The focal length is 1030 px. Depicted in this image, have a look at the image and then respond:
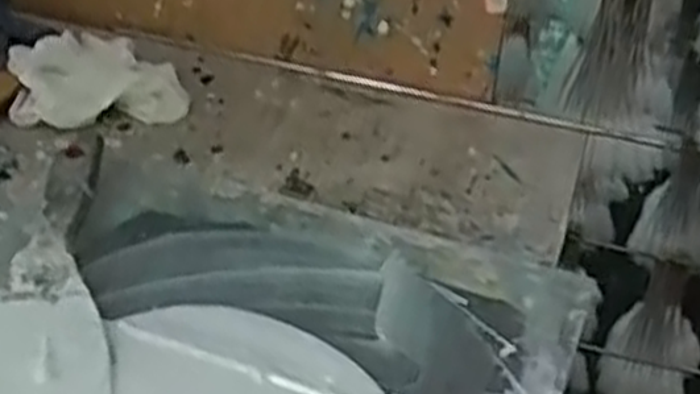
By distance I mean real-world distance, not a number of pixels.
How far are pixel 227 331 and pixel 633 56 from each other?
515 millimetres

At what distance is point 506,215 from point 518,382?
14.2cm

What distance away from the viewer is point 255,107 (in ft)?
2.403

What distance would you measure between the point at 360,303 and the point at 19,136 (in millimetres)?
264

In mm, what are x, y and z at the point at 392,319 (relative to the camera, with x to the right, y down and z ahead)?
(23, 68, 573)

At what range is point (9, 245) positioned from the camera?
607 mm

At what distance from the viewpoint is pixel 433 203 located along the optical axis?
2.181 feet

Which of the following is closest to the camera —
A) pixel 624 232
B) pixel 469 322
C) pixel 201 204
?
pixel 469 322

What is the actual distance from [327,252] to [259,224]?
4.9cm

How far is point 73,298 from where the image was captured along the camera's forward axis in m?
0.558

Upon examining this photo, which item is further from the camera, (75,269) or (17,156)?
(17,156)

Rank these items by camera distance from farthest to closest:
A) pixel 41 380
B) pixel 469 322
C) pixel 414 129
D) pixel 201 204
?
pixel 414 129
pixel 201 204
pixel 469 322
pixel 41 380

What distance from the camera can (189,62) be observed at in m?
0.766

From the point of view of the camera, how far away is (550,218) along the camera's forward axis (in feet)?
2.156

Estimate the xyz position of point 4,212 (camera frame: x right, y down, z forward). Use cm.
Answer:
(-20.8, 1.0, 63.3)

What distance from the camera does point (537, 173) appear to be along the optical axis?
0.690m

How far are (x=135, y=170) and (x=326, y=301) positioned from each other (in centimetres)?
16.8

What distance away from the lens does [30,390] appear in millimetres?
517

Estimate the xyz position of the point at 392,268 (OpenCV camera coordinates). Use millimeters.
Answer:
(25, 42, 607)

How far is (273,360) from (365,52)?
0.945 feet

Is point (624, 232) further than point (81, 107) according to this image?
Yes

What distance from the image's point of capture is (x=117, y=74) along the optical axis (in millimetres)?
700

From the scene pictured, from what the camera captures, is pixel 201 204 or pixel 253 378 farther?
pixel 201 204
